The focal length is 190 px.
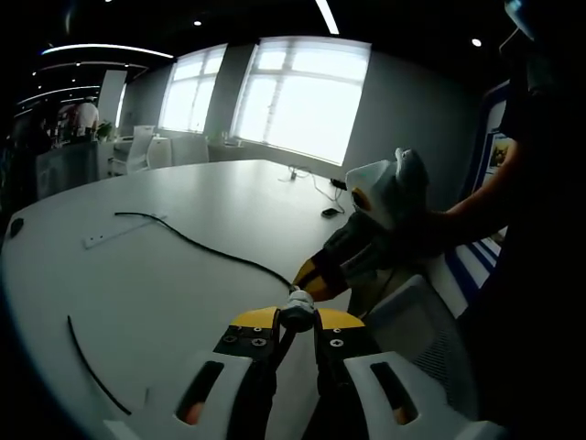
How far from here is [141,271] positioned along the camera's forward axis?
0.973 feet

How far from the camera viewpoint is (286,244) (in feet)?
1.853

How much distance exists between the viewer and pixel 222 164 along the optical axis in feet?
4.650

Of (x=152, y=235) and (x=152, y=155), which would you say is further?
(x=152, y=155)

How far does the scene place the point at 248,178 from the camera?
1.180m

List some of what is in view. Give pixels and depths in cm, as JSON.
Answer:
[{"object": "gland", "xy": [298, 311], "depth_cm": 10.1}]

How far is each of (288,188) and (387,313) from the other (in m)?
0.987

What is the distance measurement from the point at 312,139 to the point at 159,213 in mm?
2241

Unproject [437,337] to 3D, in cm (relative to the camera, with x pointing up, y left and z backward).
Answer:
(-15.5, -18.9, -17.3)

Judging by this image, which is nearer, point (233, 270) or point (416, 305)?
point (416, 305)

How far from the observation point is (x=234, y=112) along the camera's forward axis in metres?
2.591

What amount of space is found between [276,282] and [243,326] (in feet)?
1.073

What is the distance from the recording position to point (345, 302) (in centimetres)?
39.0

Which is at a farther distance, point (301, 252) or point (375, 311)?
point (301, 252)

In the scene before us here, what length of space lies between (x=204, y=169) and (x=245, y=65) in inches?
96.21

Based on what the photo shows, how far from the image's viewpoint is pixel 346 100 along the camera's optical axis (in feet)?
6.716

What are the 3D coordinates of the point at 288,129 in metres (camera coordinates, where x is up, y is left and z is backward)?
(1.272, 0.101, -2.452)

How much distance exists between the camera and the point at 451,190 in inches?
69.67
